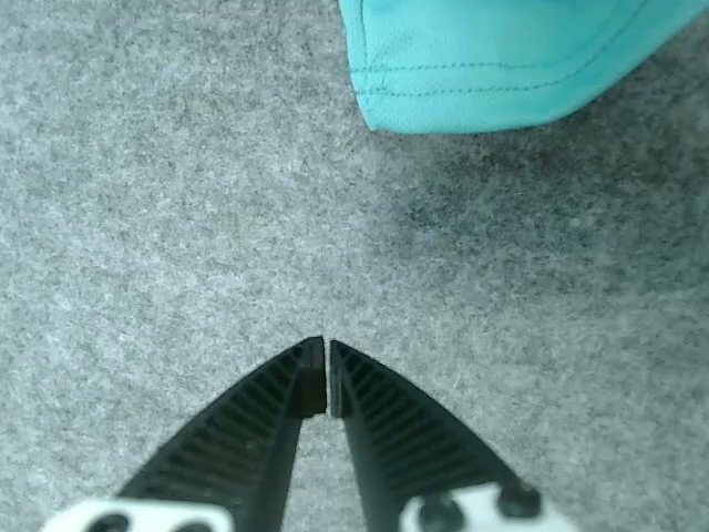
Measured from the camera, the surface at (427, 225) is 160 mm away.
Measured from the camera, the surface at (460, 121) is 134 mm away.
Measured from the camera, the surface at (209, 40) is 153 mm away.
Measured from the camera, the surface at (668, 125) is 145 mm away.
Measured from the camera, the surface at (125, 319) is 180 mm away.
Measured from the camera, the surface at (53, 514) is 206 mm away.
